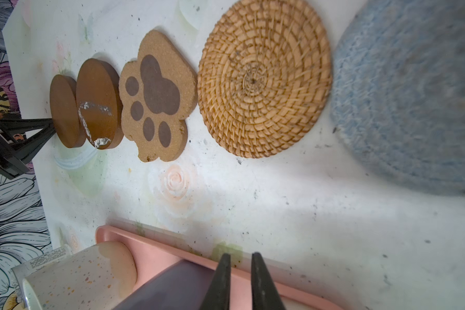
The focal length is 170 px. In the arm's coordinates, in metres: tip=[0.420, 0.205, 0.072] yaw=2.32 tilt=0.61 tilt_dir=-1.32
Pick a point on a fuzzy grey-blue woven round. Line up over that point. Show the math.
Fuzzy grey-blue woven round: at (417, 100)
Going straight down, the gripper lands at: (275, 216)
Gap right in the image ≈ 0.073 m
Gap up in the image ≈ 0.080 m
Image right, in the arm's axes = (cos(yaw), sin(yaw)) = (cos(2.32), sin(2.32)) = (-0.681, 0.732)
Image up, in the arm's axes = (-sin(yaw), cos(yaw)) = (-0.732, -0.681)
Move = gap right × image right + gap up × image up = 0.073 × (-0.681, 0.732) + 0.080 × (-0.732, -0.681) = (-0.108, -0.001) m
Target = tip + move = (0.420, 0.205) + (-0.108, -0.001) = (0.312, 0.204) m
Distance to move = √((-0.108)² + (-0.001)²) = 0.108 m
Lined up before the move (within 0.02 m)? 0.108 ≥ 0.02, so no
